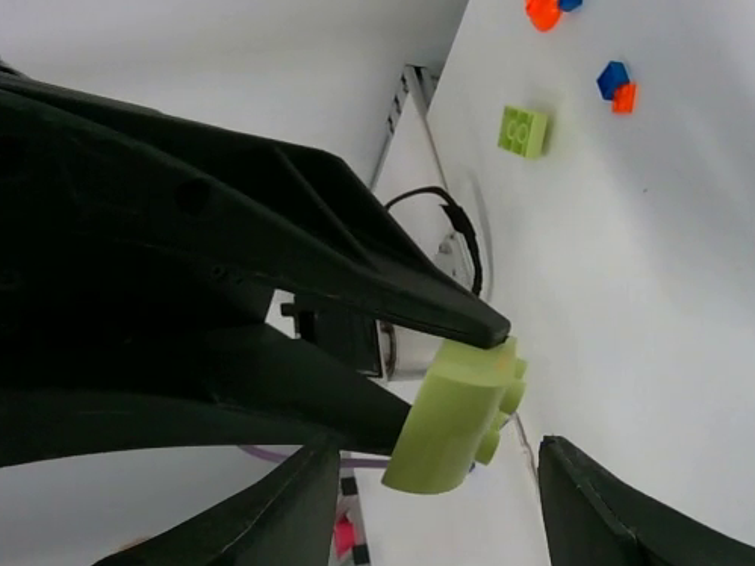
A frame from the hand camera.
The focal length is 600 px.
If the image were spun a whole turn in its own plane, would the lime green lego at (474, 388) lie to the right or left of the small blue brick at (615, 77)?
left
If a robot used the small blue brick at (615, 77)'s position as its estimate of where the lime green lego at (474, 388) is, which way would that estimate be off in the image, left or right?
right
